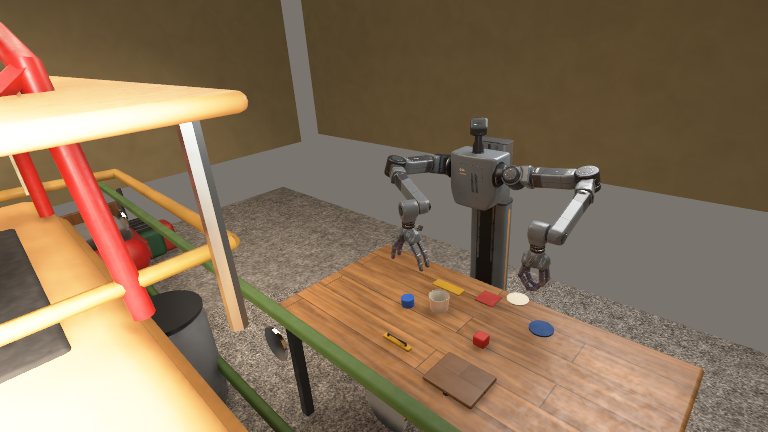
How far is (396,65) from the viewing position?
7.12 meters

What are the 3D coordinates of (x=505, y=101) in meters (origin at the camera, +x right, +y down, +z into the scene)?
(1.770, -1.668, 5.934)

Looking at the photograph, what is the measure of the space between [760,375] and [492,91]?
15.132ft

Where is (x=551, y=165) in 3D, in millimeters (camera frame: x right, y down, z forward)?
(2374, -716, 5773)

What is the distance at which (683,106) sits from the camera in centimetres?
450.2

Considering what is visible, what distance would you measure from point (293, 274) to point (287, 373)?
1239 mm

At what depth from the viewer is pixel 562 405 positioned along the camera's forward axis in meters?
1.41

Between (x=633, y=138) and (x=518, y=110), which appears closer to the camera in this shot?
(x=633, y=138)

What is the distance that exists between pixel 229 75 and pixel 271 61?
2.994 feet

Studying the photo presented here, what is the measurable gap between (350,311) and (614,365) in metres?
1.13

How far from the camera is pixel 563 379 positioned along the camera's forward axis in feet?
4.98

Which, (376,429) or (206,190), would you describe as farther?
(376,429)

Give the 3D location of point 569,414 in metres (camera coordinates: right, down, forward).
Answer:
(0.628, 0.673, 1.380)

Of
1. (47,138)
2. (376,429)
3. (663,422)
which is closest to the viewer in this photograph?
(47,138)

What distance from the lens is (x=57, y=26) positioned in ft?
18.04

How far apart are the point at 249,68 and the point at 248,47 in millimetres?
361

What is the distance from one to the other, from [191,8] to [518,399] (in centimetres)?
746.9

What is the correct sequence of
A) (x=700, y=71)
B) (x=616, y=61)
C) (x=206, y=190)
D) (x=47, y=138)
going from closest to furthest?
(x=47, y=138) < (x=206, y=190) < (x=700, y=71) < (x=616, y=61)

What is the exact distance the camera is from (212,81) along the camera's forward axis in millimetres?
7121

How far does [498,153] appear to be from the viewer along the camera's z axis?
2180 mm

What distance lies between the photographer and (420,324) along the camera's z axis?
185.6 cm

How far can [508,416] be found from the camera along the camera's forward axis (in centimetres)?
138.8

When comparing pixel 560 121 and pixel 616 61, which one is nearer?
pixel 616 61
